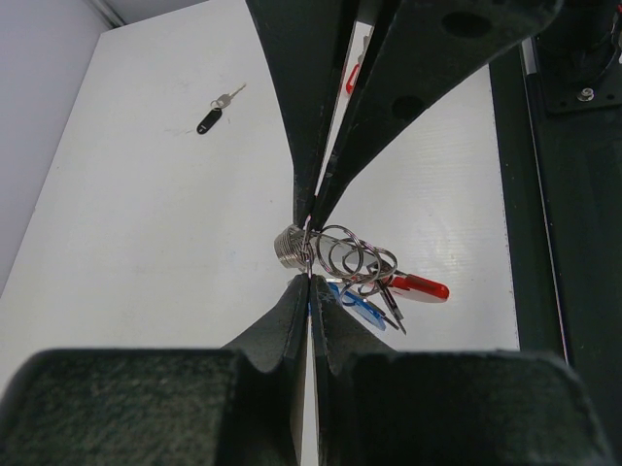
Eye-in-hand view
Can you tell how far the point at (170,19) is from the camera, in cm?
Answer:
69.4 centimeters
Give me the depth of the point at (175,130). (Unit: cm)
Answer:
57.7 centimeters
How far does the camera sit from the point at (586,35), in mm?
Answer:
377 millimeters
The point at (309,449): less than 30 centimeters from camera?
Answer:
Yes
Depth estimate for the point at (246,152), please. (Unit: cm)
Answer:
51.1 centimeters
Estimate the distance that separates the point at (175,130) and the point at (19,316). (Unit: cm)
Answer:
35.2 centimeters
